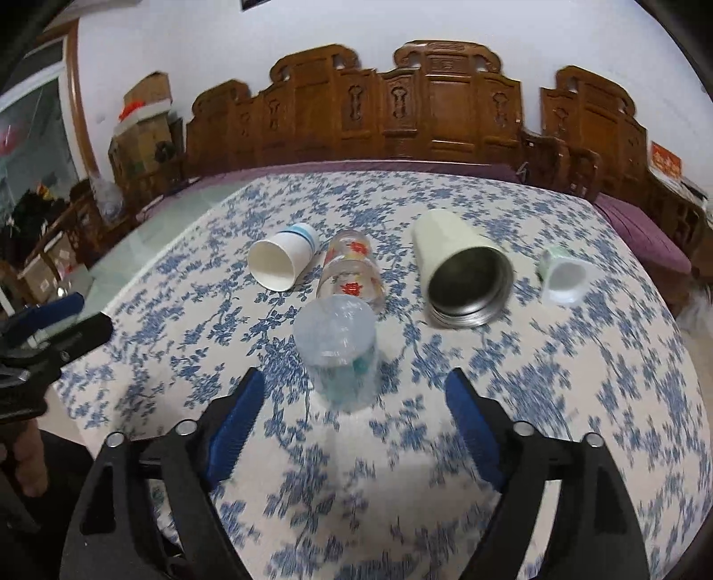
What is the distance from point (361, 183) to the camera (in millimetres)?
606

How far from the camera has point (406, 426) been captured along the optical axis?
19.5 centimetres

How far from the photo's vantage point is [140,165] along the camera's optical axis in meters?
1.252

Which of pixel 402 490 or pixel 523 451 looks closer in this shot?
pixel 523 451

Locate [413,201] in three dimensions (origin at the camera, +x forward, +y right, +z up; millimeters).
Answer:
(503, 114, 193)

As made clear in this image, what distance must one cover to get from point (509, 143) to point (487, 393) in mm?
1264

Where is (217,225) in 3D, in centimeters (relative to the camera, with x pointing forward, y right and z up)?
(53.4, -30.3, 16.5)

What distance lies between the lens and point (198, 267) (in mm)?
410

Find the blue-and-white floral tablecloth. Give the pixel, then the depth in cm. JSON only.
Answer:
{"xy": [556, 384], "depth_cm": 19.5}

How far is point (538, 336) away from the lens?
9.40 inches

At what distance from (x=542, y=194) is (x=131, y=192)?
2.085 metres

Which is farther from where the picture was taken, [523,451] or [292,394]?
[292,394]

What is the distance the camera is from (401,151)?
1.169 m

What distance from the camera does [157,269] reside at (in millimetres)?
430

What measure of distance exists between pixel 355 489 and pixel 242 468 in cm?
9.1

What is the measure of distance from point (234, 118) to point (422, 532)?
6.326 ft

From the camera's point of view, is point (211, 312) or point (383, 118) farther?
point (383, 118)

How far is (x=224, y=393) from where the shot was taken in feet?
0.745

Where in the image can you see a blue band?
(300, 233)

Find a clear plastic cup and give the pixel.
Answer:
(340, 351)
